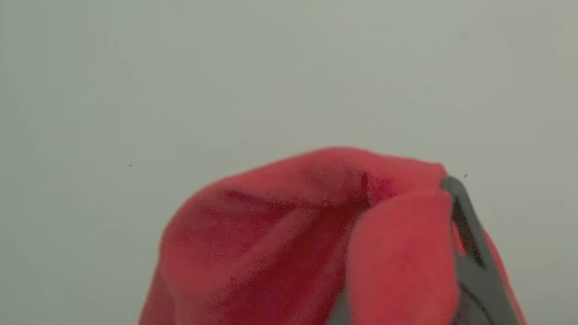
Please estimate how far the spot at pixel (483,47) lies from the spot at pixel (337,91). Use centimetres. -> 18.7
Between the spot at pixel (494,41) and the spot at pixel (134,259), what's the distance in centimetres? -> 43.3
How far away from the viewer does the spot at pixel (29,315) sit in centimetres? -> 47.5
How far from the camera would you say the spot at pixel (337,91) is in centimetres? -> 50.5
